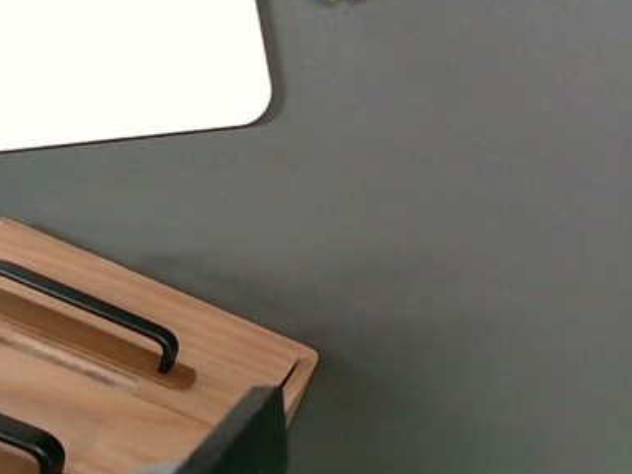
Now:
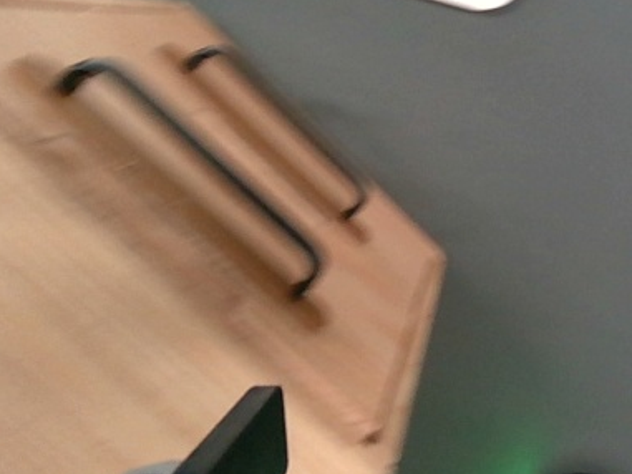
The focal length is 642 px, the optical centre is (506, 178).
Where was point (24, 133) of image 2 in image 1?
out of view
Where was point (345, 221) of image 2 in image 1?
[164, 371]
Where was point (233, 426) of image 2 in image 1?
on the gripper
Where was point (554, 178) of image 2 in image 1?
[385, 245]
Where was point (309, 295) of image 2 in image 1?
out of view
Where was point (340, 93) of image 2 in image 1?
[163, 242]
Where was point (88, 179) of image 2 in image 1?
out of view
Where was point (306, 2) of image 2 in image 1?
[97, 175]
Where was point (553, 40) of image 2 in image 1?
[325, 123]
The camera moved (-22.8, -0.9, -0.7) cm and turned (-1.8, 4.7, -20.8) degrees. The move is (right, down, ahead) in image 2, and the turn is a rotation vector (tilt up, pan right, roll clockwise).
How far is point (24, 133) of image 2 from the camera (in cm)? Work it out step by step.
In image 1: out of view, so can't triangulate
Depth by eye ≈ 29.1 cm
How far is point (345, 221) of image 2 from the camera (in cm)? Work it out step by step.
In image 1: (164, 371)
Lens distortion: small
With the camera's turn undone = (164, 371) rotated by (1.8, -4.7, 20.8) degrees = (51, 210)
Parallax in x = 51 - 345 = -294 px
Pixels from centre = 51 - 506 = -455 px
Depth = (focal length · move right - pixels from centre · move ahead) / parallax = (642 · (-22.8) - (-455) · (-0.7)) / (-294) = (-14637.6 - 318.5) / (-294) = -14956.1 / (-294) = 50.9 cm
